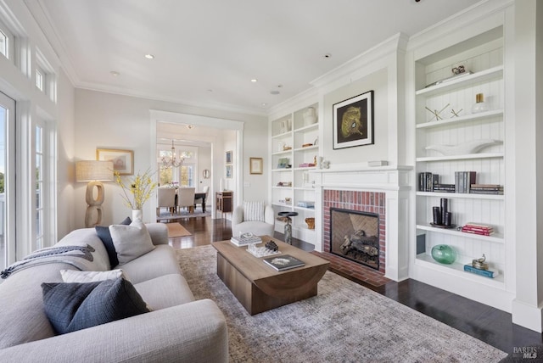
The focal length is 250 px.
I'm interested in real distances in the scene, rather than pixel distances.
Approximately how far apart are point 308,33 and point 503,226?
2962 mm

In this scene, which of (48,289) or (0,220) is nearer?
(48,289)

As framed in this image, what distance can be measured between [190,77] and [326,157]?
8.67ft

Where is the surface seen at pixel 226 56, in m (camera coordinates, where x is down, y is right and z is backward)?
(-1.74, -0.62, -3.45)

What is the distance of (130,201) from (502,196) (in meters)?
5.47

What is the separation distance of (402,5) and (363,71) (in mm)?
1103

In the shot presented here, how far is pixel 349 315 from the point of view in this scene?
2244 mm

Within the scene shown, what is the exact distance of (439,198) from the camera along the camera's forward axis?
305 cm

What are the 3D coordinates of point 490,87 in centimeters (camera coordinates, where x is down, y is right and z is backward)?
(-100, 234, -265)

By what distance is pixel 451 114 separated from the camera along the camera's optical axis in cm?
296

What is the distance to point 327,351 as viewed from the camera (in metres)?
1.78

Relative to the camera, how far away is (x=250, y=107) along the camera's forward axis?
5.85m

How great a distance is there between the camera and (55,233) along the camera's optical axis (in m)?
3.35

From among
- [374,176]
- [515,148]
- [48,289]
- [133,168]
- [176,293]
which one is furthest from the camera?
[133,168]

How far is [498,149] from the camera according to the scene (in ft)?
8.52

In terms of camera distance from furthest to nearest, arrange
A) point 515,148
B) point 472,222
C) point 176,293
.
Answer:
1. point 472,222
2. point 515,148
3. point 176,293

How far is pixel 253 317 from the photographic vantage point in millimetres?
2211

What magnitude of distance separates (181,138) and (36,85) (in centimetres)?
562

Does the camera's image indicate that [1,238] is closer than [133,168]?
Yes

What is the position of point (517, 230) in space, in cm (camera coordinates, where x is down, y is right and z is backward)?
(43, 215, -217)

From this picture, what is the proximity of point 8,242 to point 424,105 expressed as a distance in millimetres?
4713

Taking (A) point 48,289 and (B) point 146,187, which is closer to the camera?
(A) point 48,289

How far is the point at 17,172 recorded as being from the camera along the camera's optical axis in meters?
2.38
